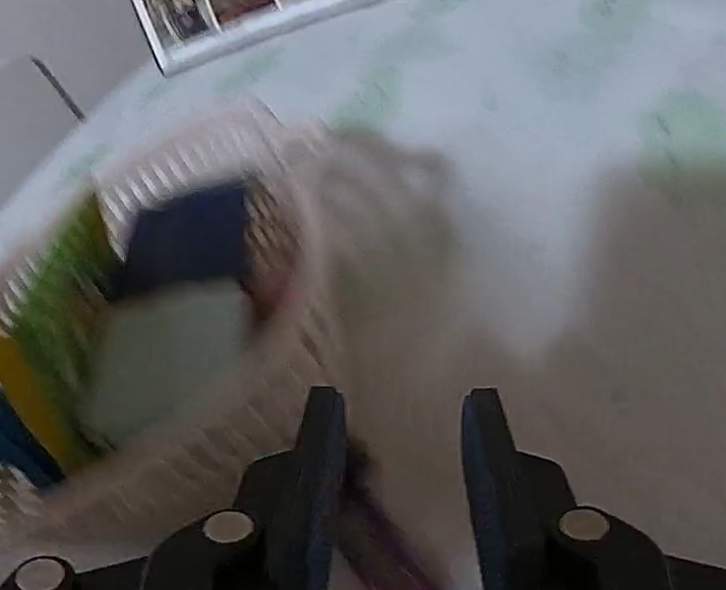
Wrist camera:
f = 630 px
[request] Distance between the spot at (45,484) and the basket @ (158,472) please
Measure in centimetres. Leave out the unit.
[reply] 9.2
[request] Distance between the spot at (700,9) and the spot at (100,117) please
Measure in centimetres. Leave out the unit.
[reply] 51.4
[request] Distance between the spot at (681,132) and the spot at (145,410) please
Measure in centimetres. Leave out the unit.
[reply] 22.0
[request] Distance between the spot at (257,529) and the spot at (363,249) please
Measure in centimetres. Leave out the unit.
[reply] 19.2
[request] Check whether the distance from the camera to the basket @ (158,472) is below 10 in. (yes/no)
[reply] yes
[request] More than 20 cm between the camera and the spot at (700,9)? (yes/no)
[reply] yes
